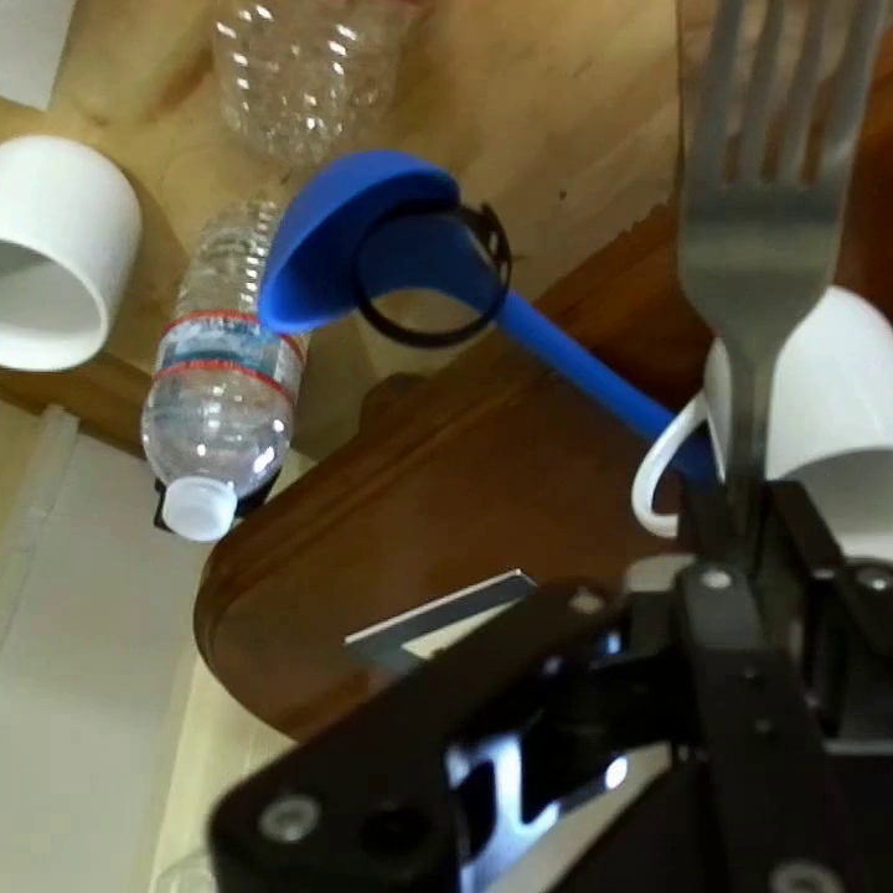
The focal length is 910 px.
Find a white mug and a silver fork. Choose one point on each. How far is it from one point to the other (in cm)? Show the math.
White mug: pixel (13, 274), depth ≈ 45.1 cm
Silver fork: pixel (762, 218), depth ≈ 15.4 cm
Difference in the image plane ≈ 31.3 cm
Depth difference = 45.1 - 15.4 = 29.7 cm
Straight-line distance = sqrt(difference in the image plane^2 + depth difference^2) = sqrt(31.3^2 + 29.7^2) = 43.1 cm
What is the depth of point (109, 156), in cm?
47.7
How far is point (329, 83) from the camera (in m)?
0.429
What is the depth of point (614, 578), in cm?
51.5
